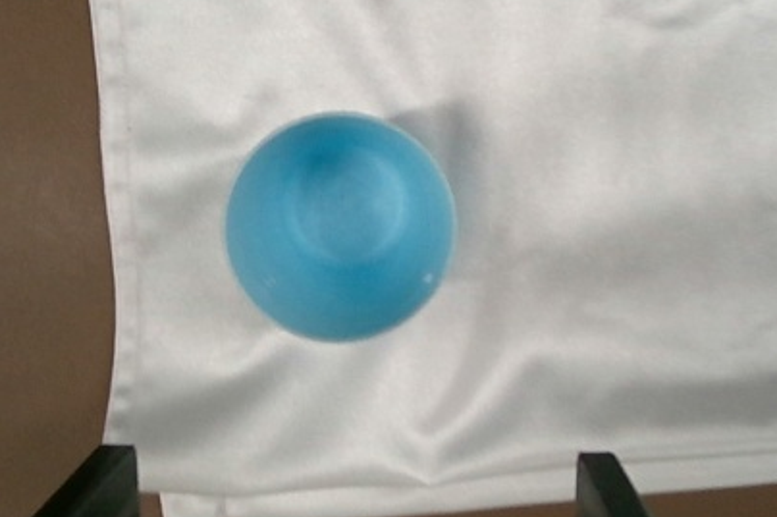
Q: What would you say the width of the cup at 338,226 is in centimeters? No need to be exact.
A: 8
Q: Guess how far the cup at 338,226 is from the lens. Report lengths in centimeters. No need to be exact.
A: 24
